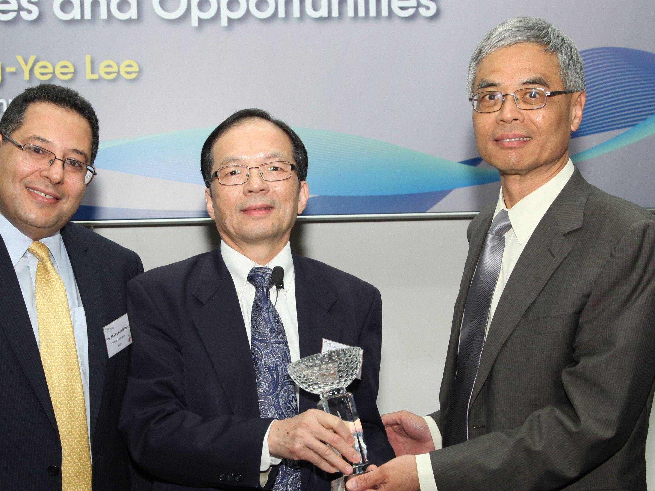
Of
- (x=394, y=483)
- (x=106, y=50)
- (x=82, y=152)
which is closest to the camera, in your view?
(x=394, y=483)

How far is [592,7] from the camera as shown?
10.9ft

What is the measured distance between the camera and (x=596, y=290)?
1814 millimetres

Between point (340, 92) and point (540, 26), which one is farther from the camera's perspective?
point (340, 92)

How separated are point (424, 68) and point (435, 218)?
0.59 meters

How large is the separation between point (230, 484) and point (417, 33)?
2115 millimetres

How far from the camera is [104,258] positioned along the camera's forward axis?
2241mm

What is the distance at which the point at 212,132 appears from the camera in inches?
92.1

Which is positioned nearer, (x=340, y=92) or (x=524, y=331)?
(x=524, y=331)

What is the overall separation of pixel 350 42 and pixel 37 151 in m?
1.54

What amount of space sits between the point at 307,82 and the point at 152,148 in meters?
0.66

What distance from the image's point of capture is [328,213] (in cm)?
319

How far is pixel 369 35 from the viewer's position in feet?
10.6

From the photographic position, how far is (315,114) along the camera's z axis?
3189 mm

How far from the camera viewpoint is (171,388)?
1.87m

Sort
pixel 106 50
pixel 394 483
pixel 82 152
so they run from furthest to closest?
pixel 106 50 → pixel 82 152 → pixel 394 483

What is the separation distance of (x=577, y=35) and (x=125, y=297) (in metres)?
2.14

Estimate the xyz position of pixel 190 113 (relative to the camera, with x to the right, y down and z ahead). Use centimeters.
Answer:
(-54, -52, 314)

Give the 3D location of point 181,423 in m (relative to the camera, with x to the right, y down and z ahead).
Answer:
(-0.33, 0.41, 1.78)

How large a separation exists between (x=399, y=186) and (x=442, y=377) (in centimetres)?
88

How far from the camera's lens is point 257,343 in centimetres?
191

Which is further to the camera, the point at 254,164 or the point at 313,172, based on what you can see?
the point at 313,172

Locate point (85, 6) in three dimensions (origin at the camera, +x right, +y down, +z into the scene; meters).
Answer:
(-0.93, -0.92, 3.09)
